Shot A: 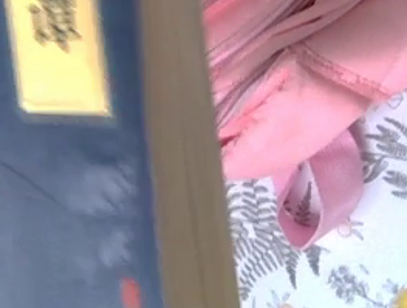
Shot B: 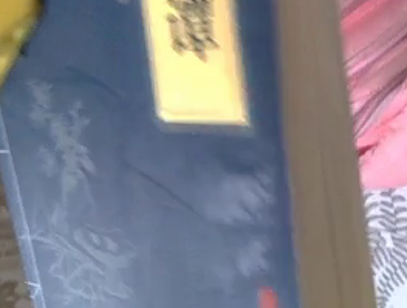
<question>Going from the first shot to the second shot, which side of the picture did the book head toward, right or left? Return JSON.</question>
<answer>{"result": "right"}</answer>
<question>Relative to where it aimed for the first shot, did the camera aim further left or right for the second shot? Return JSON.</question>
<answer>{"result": "left"}</answer>
